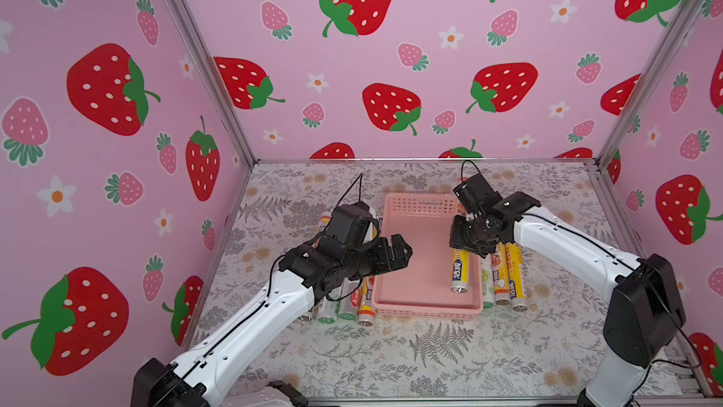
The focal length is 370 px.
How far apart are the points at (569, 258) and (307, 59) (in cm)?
82.2
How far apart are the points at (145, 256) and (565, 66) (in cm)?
113.5
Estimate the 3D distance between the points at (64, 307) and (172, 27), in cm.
64.7
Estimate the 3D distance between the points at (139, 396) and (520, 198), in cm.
58.4
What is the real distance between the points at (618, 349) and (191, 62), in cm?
109.8
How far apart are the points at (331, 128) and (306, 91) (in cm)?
14.5
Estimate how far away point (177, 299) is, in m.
0.89
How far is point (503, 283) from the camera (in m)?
0.92
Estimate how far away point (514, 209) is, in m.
0.62
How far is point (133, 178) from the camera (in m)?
0.74
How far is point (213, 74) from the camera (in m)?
0.99
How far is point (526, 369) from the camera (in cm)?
82.7
